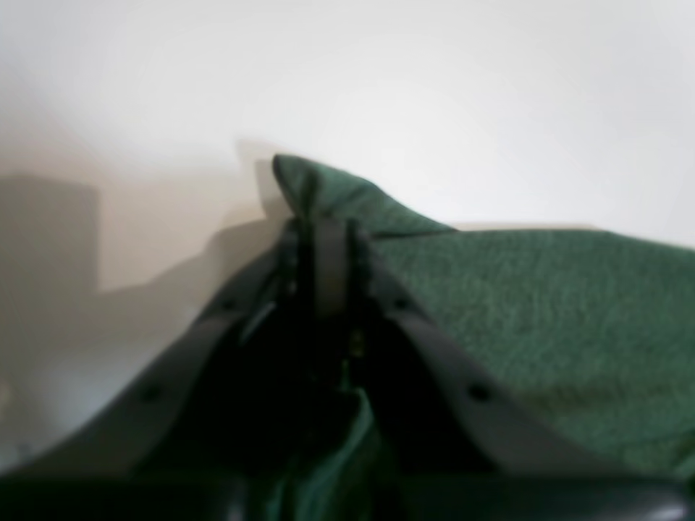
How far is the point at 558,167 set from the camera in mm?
143

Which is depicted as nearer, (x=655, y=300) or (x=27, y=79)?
(x=27, y=79)

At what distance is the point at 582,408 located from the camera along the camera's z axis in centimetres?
15.4

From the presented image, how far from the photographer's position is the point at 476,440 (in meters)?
0.056

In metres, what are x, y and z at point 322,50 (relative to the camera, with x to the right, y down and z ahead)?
(-0.008, -0.063, 0.117)

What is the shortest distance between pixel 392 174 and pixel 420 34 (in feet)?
0.144

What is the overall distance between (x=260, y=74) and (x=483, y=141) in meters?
0.075

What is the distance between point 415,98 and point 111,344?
0.121 m

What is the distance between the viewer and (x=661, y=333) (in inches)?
6.35

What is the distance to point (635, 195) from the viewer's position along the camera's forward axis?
0.152 meters

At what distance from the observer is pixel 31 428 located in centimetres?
11.3

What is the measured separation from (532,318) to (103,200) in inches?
5.68

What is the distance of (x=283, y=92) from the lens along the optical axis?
11.6cm

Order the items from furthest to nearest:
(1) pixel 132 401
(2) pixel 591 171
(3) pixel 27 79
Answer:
1. (2) pixel 591 171
2. (3) pixel 27 79
3. (1) pixel 132 401

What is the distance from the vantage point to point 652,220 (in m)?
0.157

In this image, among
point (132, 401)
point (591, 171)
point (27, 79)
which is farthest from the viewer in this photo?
point (591, 171)

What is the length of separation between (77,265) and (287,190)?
0.214 feet

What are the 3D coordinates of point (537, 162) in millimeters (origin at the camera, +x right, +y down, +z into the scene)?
(65, -34, 140)

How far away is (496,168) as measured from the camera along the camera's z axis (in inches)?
5.40

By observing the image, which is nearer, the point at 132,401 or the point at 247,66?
the point at 132,401

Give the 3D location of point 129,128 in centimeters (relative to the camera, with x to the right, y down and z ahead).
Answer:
(-6.1, -3.7, 10.6)

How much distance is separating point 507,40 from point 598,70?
0.116 feet
